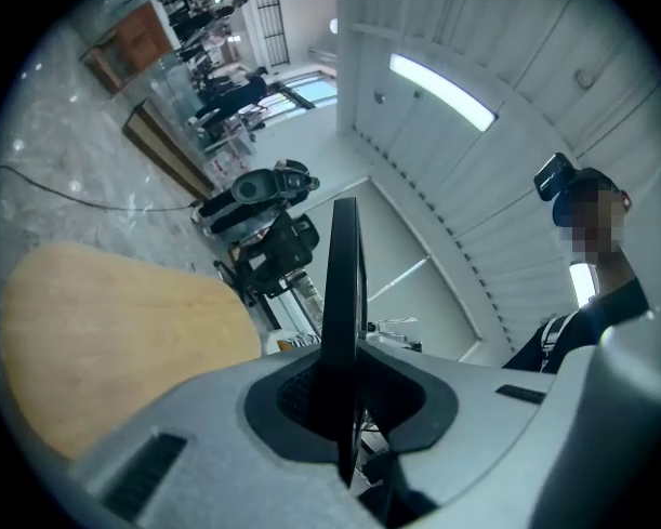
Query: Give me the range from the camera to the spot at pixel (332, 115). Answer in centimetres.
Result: It's roughly 280.3 centimetres from the lens.
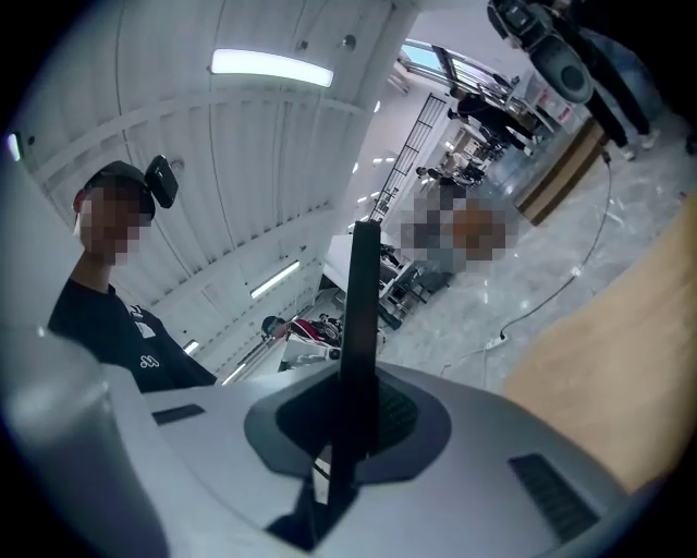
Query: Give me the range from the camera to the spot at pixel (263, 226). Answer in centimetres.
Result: It's roughly 219.6 centimetres from the lens.
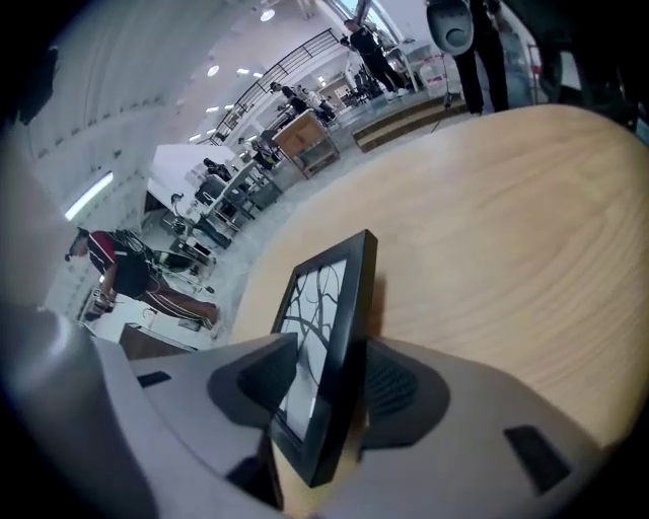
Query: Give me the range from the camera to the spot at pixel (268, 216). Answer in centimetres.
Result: It's roughly 215.4 centimetres from the lens.
